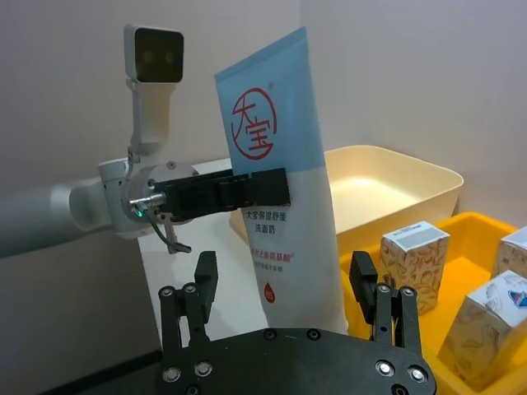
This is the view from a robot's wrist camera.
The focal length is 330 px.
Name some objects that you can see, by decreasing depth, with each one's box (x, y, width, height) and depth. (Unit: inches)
1. cream plastic bin: [231, 146, 233, 109], 25.9 in
2. yellow plastic bin: [341, 212, 186, 183], 16.8 in
3. small patterned box: [380, 221, 70, 93], 12.5 in
4. small patterned box: [438, 271, 89, 120], 9.4 in

